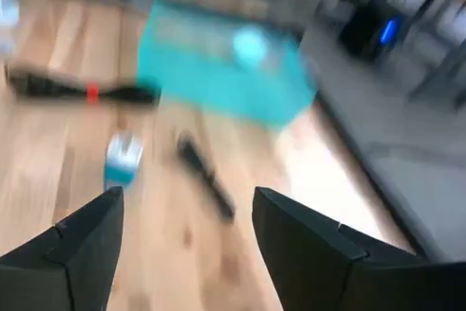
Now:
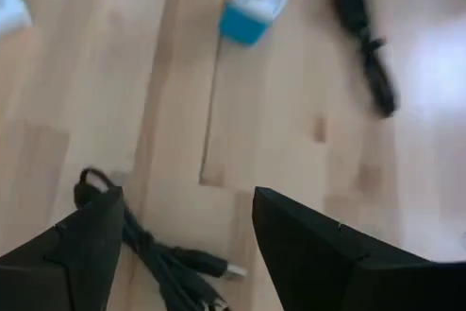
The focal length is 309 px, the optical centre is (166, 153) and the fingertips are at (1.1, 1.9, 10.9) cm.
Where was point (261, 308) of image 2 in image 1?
out of view
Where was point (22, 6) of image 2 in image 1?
out of view
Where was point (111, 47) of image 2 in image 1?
[21, 201]
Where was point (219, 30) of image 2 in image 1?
[103, 181]
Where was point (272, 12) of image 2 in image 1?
[135, 165]
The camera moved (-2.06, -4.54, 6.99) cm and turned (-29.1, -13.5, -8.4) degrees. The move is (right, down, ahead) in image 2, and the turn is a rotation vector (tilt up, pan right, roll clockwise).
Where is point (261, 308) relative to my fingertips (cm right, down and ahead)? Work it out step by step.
Match in image 1: out of view, so can't triangulate
Estimated depth ≈ 18.7 cm
Right of the camera = (x - centre x) * depth / focal length = (261 - 166) * 18.7 / 309 = 5.7 cm
Down from the camera = (y - centre y) * depth / focal length = (308 - 153) * 18.7 / 309 = 9.4 cm
From the fingertips = (right, down, depth) - fingertips = (5.7, 9.4, 18.7) - (1.1, 1.9, 10.9) = (4.6, 7.5, 7.8) cm
Between the fingers? no
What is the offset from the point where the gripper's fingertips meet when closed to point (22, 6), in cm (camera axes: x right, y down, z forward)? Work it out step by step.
Match in image 1: out of view, so can't triangulate
Estimated depth ≈ 20.5 cm
Right of the camera ≈ -9.7 cm
Down from the camera ≈ -9.9 cm
From the fingertips = (right, down, depth) - fingertips = (-9.7, -9.9, 20.5) - (1.1, 1.9, 10.9) = (-10.8, -11.8, 9.6) cm
Between the fingers? no
